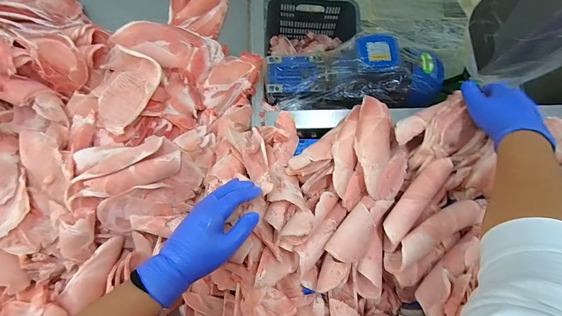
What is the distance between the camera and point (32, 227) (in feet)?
1.69

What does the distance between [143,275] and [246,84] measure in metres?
0.42

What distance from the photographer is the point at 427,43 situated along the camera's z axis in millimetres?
1727

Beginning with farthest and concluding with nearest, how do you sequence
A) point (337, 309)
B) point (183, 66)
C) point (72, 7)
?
point (72, 7), point (183, 66), point (337, 309)

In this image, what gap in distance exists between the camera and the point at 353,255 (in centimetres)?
45.0

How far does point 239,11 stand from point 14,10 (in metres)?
0.49

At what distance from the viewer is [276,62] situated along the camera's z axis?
614mm

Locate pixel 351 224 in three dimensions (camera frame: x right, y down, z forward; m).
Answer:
(0.113, 0.108, 0.465)

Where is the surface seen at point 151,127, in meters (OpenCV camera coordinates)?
(-0.256, -0.060, 0.570)

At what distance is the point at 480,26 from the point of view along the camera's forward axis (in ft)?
1.95

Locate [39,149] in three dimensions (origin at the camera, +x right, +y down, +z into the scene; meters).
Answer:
(-0.445, -0.016, 0.531)

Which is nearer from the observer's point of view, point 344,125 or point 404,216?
point 404,216

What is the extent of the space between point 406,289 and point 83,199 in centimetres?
58.7

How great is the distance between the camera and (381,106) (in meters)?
0.53

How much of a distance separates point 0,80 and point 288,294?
26.90 inches

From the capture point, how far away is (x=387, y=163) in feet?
1.68

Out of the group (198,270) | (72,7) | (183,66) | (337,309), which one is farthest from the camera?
(72,7)

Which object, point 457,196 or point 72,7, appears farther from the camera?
point 72,7

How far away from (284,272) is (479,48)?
598 mm

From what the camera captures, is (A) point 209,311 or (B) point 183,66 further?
(B) point 183,66

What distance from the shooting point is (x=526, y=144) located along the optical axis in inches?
14.11

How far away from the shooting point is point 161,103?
569mm

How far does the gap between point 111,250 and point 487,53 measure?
31.45 inches
